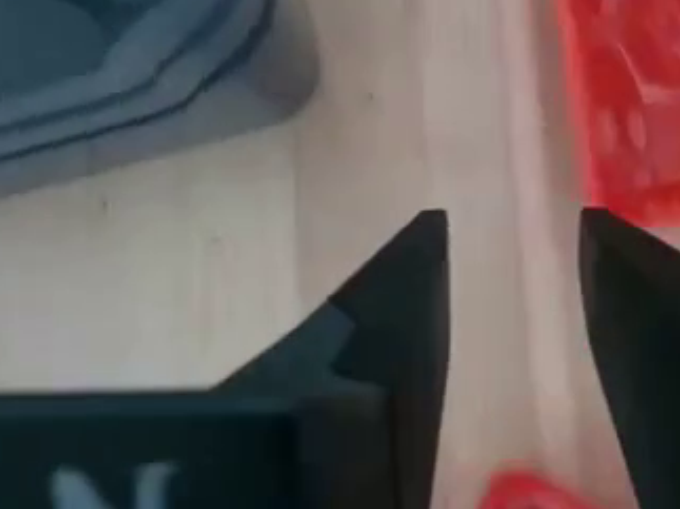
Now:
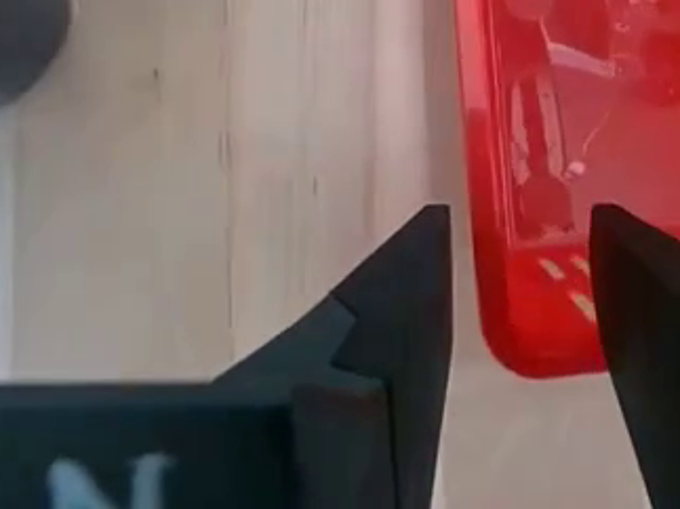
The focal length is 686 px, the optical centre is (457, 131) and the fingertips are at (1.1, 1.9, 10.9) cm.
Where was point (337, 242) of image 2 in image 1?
[491, 200]
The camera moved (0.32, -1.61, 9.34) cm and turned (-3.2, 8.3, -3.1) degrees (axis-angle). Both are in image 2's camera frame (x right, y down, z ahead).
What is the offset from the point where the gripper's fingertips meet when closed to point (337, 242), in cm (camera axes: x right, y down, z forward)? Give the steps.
Match in image 1: (491, 200)
Lens distortion: small
With the camera's turn undone = (491, 200) rotated by (3.2, -8.3, 3.1) degrees = (389, 161)
Shift in y = 161 - 242 = -81 px
Pixels from centre = 161 - 131 = 30 px
Depth = (focal length · move down - pixels from centre · move ahead) / shift = (686 · (-1.61) - 30 · 9.34) / (-81) = (-1104.46 - 280.2) / (-81) = -1384.66 / (-81) = 17.1 cm
Right of the camera = (x - centre x) · depth / focal length = (337 - 457) · 17.1 / 686 = -3.0 cm
Down from the camera = (y - centre y) · depth / focal length = (242 - 131) · 17.1 / 686 = 2.8 cm
From the fingertips = (right, down, depth) - fingertips = (-3.0, 2.8, 17.1) - (1.1, 1.9, 10.9) = (-4.1, 0.9, 6.2) cm
If I closed now, would that point be between the fingertips? no
